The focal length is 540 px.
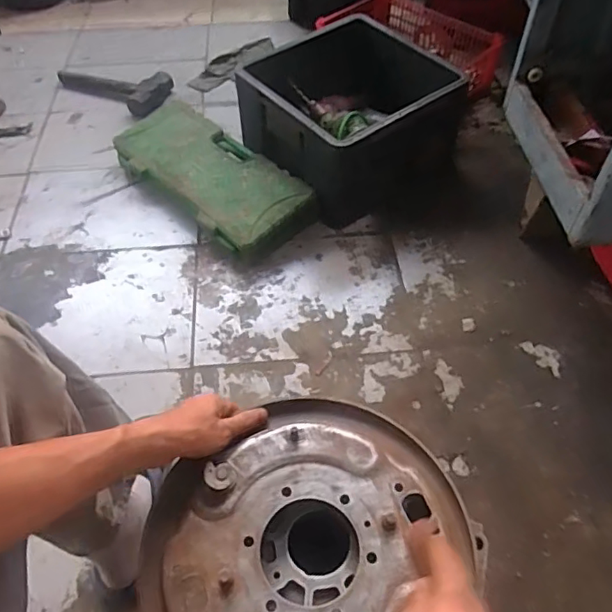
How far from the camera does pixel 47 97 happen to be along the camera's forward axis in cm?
148.6

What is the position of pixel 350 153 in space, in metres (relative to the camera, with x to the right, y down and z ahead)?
(0.085, -0.292, 1.042)

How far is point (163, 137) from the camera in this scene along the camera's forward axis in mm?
1219

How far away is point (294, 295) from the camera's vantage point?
1058 millimetres

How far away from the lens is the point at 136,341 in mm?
992

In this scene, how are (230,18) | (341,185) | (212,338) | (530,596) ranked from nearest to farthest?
(530,596) → (212,338) → (341,185) → (230,18)

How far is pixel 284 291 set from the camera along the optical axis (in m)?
1.065

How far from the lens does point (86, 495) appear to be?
1.421 feet

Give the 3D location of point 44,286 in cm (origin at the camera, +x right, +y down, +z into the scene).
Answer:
(-51.5, -3.9, 107.2)

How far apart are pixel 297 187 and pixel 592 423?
2.251 feet

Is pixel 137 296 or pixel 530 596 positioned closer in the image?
pixel 530 596

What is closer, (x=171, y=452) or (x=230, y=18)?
(x=171, y=452)

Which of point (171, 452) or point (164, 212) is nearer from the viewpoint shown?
point (171, 452)

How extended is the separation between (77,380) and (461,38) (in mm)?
1370

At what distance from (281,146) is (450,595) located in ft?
3.241

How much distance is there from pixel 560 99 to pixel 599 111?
81 mm

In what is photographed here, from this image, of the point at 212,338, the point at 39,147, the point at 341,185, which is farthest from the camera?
the point at 39,147

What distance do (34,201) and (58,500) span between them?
0.986 m

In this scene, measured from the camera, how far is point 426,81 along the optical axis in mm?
1232

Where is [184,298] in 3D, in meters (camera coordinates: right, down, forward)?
(-0.235, -0.014, 1.050)

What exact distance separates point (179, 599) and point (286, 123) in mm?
875

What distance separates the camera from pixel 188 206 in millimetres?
1145

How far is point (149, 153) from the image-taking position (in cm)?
120.3
